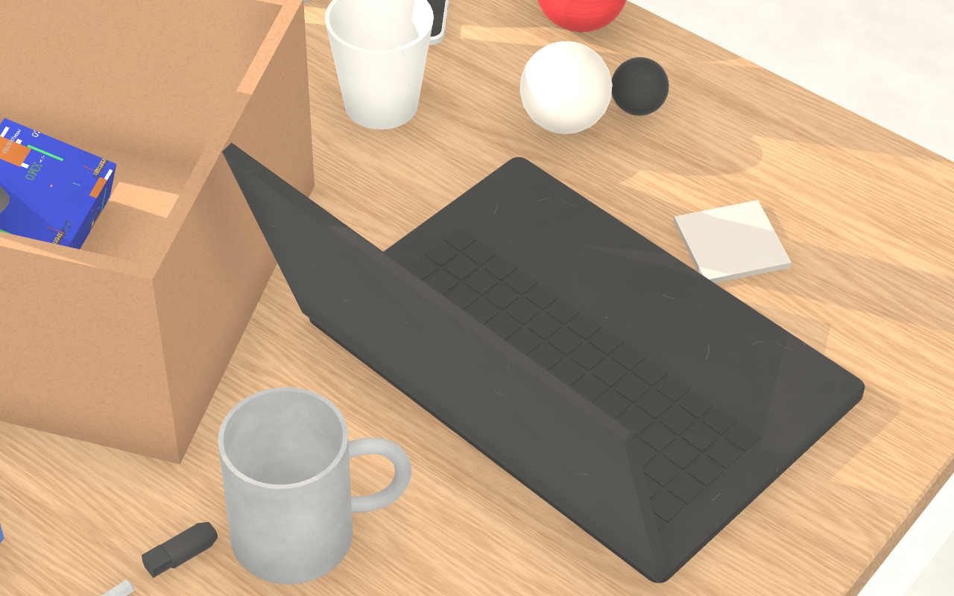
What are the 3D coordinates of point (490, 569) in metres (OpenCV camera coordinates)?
(0.008, 0.164, 1.207)

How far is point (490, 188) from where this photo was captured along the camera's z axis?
1410 mm

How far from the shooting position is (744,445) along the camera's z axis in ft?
4.126

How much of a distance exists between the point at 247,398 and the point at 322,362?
0.148 meters

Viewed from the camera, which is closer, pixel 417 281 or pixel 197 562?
pixel 417 281

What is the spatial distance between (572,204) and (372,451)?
30.9 centimetres

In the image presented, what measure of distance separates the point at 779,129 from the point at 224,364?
45.5cm

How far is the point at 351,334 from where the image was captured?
4.199 feet

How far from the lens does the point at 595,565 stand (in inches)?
47.64

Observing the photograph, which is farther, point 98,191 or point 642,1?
point 642,1

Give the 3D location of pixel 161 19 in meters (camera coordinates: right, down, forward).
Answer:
(-0.210, -0.185, 1.335)

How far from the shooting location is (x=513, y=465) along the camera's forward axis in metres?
1.234

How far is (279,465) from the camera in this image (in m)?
1.226

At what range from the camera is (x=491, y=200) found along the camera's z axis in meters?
1.402

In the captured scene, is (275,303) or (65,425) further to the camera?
(275,303)

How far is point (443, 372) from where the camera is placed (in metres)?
1.186

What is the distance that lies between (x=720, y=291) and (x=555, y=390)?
323 millimetres
